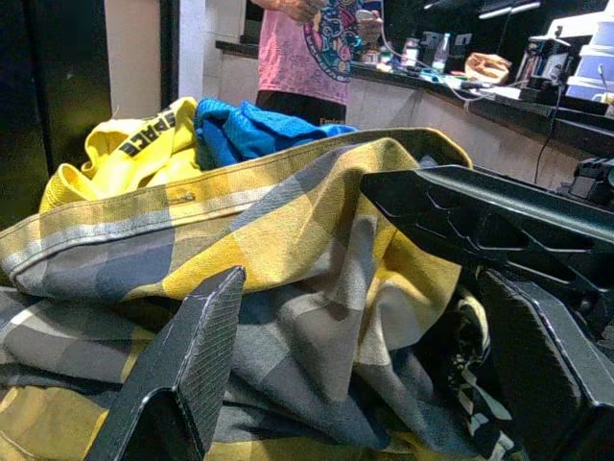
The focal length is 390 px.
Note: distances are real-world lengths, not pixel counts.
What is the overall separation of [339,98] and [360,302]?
117.5 cm

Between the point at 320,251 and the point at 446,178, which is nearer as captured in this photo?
the point at 446,178

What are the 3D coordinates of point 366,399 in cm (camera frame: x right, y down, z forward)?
(2.3, 6.7, 15.4)

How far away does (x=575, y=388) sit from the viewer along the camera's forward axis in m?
0.06

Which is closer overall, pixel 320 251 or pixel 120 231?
pixel 320 251

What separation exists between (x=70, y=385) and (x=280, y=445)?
10.3 centimetres

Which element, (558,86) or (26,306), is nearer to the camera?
(26,306)

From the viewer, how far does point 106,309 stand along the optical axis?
194 millimetres

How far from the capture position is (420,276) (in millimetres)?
149

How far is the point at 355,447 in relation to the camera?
0.17 metres

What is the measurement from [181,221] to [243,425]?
9.9cm

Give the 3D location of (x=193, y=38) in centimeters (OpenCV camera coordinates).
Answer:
(-29.9, -50.1, 101.7)

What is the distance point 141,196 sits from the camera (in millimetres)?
201

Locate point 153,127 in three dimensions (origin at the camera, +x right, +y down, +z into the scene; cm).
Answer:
(-14.5, -9.7, 36.7)

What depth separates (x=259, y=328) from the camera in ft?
0.52

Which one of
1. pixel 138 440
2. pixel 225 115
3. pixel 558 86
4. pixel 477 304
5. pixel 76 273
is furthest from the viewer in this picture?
pixel 558 86

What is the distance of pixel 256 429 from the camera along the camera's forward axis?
163 mm

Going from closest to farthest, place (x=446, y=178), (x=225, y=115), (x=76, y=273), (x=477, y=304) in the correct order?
(x=446, y=178)
(x=477, y=304)
(x=76, y=273)
(x=225, y=115)

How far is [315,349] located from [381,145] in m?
0.08

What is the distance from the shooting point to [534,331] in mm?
77

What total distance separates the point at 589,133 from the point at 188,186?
0.84m

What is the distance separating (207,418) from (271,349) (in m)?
0.07

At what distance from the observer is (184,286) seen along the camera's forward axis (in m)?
0.16
